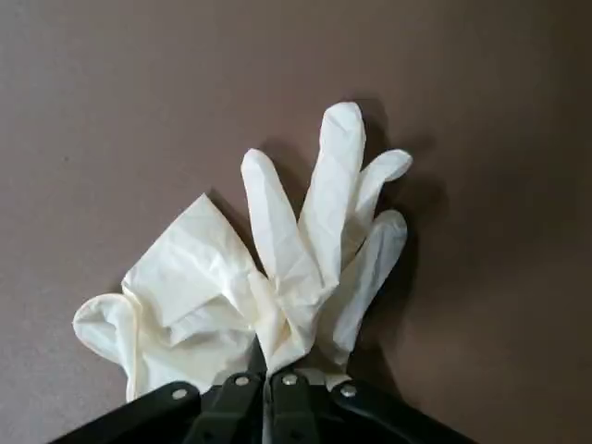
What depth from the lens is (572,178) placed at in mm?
147

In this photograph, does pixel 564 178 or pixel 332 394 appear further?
pixel 564 178

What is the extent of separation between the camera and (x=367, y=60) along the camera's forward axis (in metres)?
0.143

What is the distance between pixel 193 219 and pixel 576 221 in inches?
6.24

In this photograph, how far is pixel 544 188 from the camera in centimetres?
14.7

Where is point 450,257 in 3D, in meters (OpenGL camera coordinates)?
(0.064, -0.014, -0.150)

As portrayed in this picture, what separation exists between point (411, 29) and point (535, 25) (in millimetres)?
49

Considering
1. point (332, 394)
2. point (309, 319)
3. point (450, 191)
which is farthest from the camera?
point (450, 191)

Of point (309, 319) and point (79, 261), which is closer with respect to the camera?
point (309, 319)

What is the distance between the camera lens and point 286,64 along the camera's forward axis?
0.144 m

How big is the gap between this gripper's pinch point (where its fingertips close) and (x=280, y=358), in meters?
0.032

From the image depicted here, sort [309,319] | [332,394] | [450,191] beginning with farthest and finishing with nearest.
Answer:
[450,191]
[309,319]
[332,394]

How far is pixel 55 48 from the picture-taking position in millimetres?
143

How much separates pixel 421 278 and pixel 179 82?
128 mm

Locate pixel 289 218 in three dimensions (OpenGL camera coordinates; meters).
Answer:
(-0.003, 0.002, -0.134)

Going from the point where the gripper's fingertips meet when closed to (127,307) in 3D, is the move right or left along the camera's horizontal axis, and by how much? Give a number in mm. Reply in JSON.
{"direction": "left", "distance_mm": 60}

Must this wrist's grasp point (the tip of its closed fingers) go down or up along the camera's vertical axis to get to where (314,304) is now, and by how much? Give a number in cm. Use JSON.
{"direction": "up", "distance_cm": 2.6}

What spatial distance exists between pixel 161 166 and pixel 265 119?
0.047m

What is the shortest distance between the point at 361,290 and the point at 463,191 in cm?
6.0

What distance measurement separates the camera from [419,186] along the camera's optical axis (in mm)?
147

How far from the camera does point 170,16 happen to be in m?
0.142

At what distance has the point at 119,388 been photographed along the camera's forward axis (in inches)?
6.12

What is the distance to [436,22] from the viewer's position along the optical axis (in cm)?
14.2

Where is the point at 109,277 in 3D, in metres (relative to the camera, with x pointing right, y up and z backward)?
(-0.080, -0.023, -0.151)

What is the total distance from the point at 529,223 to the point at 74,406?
0.694 feet

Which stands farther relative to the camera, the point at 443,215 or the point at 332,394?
the point at 443,215

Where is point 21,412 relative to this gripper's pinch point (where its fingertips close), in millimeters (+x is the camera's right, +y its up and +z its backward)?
(-113, -28, -1)
